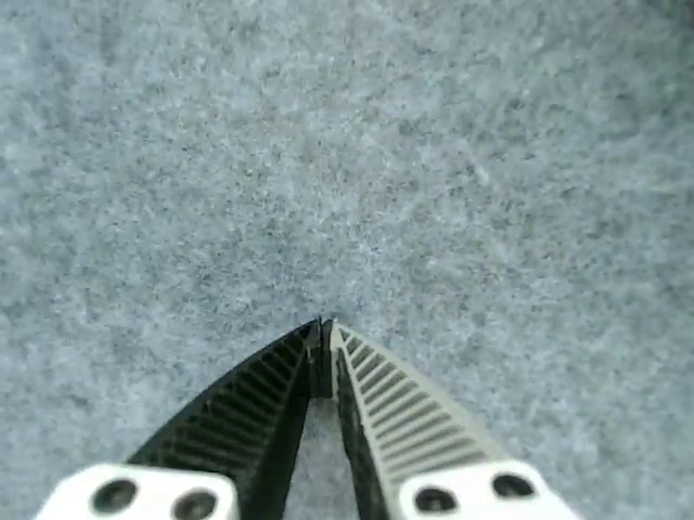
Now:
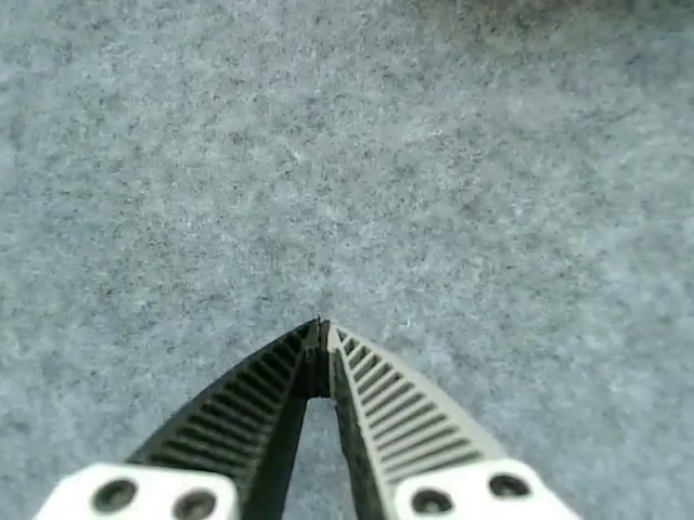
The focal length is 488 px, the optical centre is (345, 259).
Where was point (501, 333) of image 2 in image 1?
[661, 437]
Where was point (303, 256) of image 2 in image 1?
[454, 295]
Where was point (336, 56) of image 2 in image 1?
[563, 52]
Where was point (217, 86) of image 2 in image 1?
[394, 49]
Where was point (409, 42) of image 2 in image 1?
[663, 60]
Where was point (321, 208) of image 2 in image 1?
[491, 244]
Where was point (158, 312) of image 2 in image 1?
[265, 316]
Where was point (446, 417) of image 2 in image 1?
on the gripper
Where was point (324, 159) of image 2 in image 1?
[511, 185]
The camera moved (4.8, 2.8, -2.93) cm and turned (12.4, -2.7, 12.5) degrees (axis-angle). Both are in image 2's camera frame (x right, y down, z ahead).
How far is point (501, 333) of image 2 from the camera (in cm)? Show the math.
In image 1: (661, 437)
Lens distortion: small
Without the rotation = (661, 437) rotated by (-12.4, 2.7, -12.5) degrees = (776, 488)
Parallax in x = 776 - 501 = 275 px
Pixels from centre = 776 - 345 = 431 px
Depth = (focal length * move right - pixels from centre * move ahead) / parallax = (488 * 4.8 - 431 * (-2.93)) / 275 = (2342.4 - (-1262.83)) / 275 = 3605.23 / 275 = 13.1 cm
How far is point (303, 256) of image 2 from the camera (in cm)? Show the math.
In image 1: (454, 295)
Lens distortion: small
Without the rotation = (454, 295) rotated by (-12.4, 2.7, -12.5) degrees = (500, 376)
Parallax in x = 500 - 303 = 197 px
Pixels from centre = 500 - 345 = 155 px
Depth = (focal length * move right - pixels from centre * move ahead) / parallax = (488 * 4.8 - 155 * (-2.93)) / 197 = (2342.4 - (-454.15)) / 197 = 2796.55 / 197 = 14.2 cm
